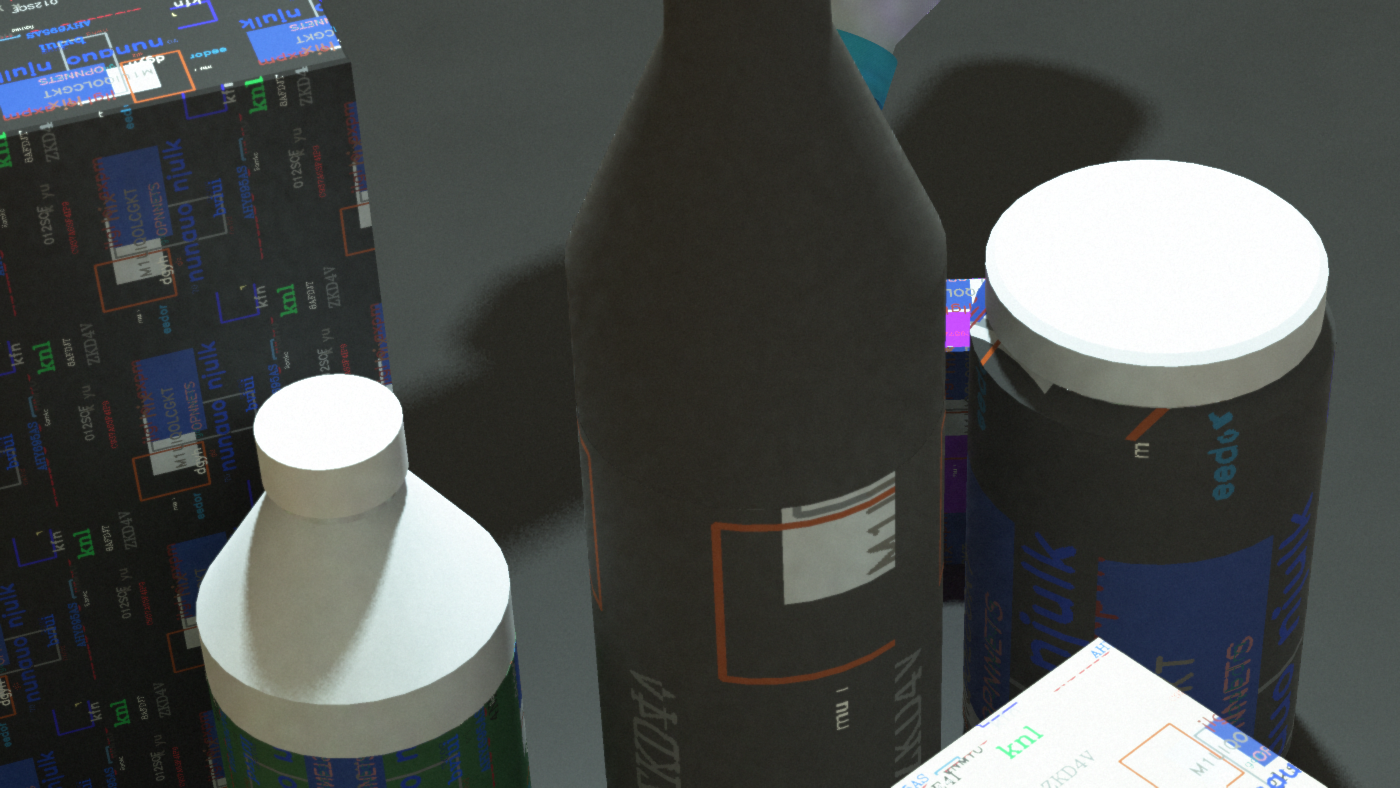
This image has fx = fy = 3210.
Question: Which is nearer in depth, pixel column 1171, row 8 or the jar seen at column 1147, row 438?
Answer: The nearer one is the jar seen at column 1147, row 438.

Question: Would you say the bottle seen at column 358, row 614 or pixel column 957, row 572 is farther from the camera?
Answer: Pixel column 957, row 572 is further.

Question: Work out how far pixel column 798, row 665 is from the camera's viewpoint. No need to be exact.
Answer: Around 26 inches.

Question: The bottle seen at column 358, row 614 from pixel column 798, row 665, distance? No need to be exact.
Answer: Around 4 inches, point to point.

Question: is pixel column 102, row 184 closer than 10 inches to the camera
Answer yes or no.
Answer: no

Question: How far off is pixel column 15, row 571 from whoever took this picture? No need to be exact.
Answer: About 28 inches.

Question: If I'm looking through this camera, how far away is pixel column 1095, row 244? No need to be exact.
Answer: The depth is 28 inches.

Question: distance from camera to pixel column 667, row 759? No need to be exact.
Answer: Depth: 27 inches.

